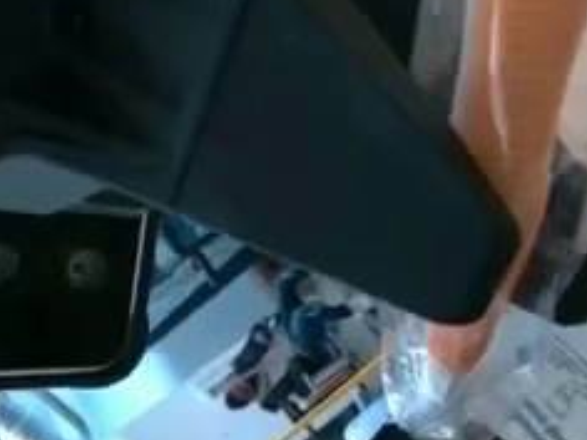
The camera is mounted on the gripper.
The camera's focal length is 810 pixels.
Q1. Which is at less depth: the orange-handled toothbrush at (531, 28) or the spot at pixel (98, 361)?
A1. orange-handled toothbrush at (531, 28)

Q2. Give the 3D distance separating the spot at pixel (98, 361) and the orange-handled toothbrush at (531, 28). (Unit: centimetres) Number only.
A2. 11

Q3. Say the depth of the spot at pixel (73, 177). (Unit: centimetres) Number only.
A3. 10

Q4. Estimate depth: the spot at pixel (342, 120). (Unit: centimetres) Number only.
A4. 8

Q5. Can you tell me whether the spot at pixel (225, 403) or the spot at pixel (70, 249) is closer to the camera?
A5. spot at pixel (70, 249)

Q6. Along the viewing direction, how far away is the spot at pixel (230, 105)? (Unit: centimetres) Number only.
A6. 8

